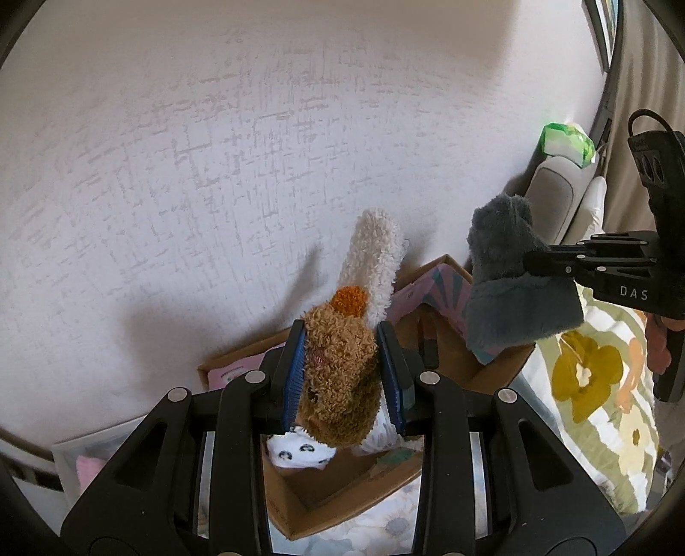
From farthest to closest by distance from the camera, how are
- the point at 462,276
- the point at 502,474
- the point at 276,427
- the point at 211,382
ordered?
the point at 462,276 → the point at 211,382 → the point at 276,427 → the point at 502,474

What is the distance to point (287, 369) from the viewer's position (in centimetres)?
8.6

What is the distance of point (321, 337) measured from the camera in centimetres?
10.7

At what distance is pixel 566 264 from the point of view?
0.13m

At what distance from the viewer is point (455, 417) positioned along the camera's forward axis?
0.202 feet

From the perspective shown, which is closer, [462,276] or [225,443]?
[225,443]

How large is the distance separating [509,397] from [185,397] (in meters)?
0.10

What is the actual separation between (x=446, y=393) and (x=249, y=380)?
2.48 inches

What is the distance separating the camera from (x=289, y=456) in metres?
0.22

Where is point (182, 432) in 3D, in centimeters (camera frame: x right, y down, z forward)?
(-4.4, 4.2, 5.5)

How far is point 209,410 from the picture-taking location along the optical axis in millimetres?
68

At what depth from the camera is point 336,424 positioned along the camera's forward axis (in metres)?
0.10

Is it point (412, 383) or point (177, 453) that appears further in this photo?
point (412, 383)

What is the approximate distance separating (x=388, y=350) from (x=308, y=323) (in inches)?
1.44

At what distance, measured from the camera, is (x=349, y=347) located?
103 millimetres

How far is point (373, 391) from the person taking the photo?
0.331 ft

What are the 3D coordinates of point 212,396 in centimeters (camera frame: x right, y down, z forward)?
(-4.2, 3.8, 7.4)

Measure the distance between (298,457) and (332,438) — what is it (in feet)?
0.56

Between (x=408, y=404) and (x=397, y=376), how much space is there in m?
0.01

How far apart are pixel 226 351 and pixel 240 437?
190 mm

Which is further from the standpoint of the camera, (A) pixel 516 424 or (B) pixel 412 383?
(B) pixel 412 383

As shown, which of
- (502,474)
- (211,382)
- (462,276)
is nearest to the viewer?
(502,474)

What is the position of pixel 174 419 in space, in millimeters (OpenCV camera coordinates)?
(-48, 41, 58)
